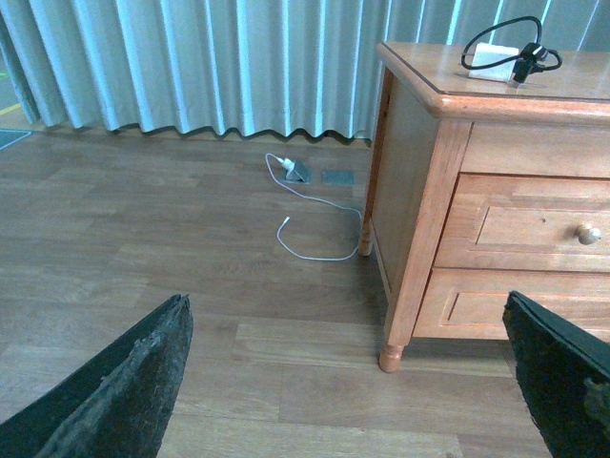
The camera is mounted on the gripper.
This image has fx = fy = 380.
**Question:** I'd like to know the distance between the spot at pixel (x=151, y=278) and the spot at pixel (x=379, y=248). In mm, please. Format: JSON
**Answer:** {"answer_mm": 550}

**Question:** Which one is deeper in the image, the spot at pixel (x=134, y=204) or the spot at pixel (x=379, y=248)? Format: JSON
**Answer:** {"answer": "spot at pixel (x=134, y=204)"}

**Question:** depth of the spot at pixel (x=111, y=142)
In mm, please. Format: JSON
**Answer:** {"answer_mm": 1623}

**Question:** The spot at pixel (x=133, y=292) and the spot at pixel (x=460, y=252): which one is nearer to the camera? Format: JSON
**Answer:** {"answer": "spot at pixel (x=460, y=252)"}

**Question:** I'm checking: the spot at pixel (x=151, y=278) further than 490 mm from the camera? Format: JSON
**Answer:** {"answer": true}

